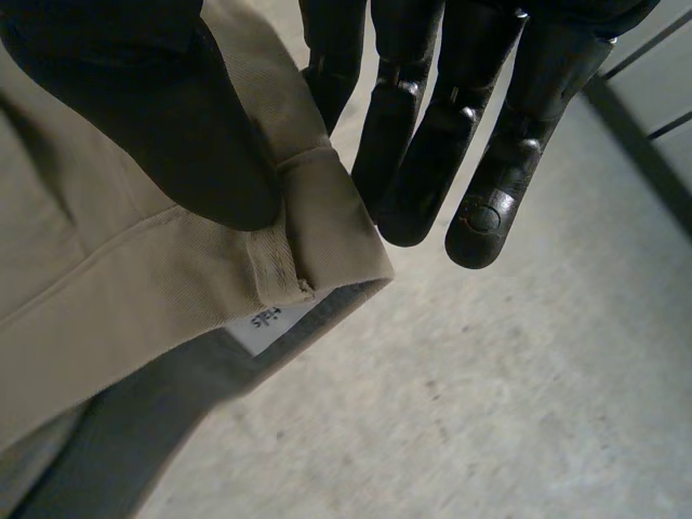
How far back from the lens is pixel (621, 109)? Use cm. I'd say 127cm.
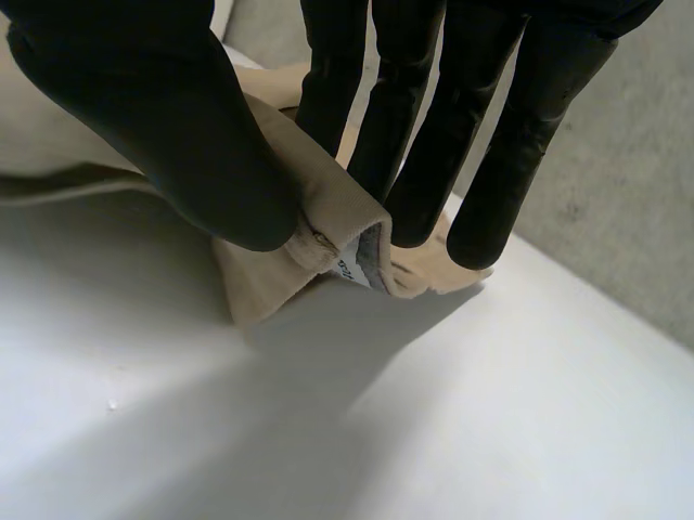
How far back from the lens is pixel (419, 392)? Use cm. I'd say 24cm.
